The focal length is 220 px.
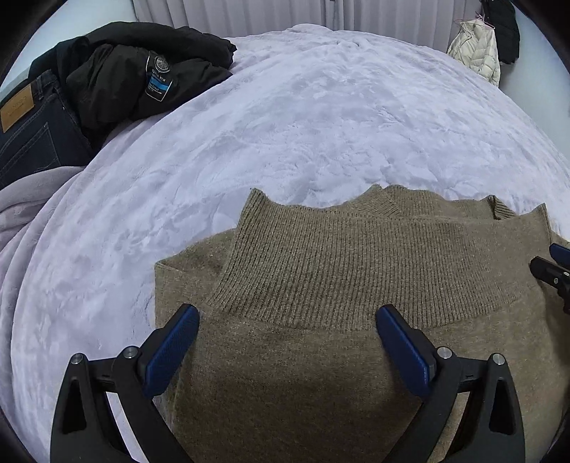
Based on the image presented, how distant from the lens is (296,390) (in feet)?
0.29

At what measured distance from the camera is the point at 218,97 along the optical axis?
11.61 inches

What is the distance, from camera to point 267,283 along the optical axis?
11.3cm

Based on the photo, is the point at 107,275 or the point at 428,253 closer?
the point at 428,253

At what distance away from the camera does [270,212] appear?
0.13 m

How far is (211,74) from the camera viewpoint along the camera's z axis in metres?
0.29

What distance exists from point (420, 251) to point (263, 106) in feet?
0.78

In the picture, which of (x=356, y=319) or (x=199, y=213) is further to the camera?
(x=199, y=213)

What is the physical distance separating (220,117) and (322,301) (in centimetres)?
25.8

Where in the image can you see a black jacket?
[143,71]

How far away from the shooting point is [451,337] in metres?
0.09

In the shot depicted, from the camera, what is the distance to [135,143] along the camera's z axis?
25.6 centimetres

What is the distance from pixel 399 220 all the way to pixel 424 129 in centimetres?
16.6

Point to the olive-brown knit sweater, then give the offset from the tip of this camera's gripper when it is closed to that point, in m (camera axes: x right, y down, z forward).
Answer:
(321, 321), offset (0.018, 0.004, -0.026)

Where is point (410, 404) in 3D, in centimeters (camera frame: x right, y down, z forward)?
(6.4, 8.3, 7.7)

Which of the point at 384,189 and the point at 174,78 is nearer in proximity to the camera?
the point at 384,189

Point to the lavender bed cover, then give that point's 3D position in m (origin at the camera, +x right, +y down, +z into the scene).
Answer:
(321, 125), at (0.036, -0.123, 0.203)

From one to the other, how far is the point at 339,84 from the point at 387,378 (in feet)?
1.14

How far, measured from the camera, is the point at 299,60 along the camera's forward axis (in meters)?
0.37

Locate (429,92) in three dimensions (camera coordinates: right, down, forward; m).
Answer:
(0.267, -0.281, 0.271)
